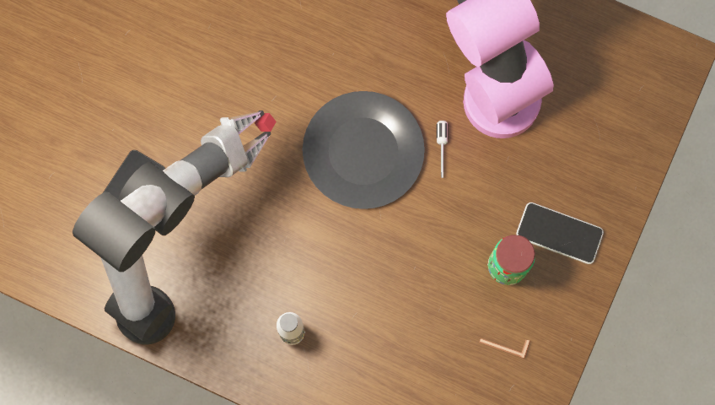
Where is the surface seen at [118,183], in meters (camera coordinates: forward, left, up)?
(2.336, 0.435, 0.035)

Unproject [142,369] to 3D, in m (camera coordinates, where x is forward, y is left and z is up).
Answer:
(3.122, 0.524, -0.407)

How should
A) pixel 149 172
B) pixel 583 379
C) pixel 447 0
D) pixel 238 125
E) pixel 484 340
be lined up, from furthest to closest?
pixel 583 379 > pixel 447 0 > pixel 484 340 > pixel 238 125 > pixel 149 172

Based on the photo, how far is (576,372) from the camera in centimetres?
227.2

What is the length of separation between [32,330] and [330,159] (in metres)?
1.155

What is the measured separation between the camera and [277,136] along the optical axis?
93.18 inches

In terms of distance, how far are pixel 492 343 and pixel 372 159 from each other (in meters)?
0.400

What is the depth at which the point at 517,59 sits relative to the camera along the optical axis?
7.181ft

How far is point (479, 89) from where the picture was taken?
7.358 feet

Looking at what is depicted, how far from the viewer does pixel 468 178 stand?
2.351m

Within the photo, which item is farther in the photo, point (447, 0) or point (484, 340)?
point (447, 0)

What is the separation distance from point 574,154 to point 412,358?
1.575 ft

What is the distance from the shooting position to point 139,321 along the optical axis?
2.154 m

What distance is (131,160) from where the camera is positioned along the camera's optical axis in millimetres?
2346

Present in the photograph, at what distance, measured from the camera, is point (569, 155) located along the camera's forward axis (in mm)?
2362

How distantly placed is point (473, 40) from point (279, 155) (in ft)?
1.490

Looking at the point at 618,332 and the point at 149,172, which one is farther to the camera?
the point at 618,332
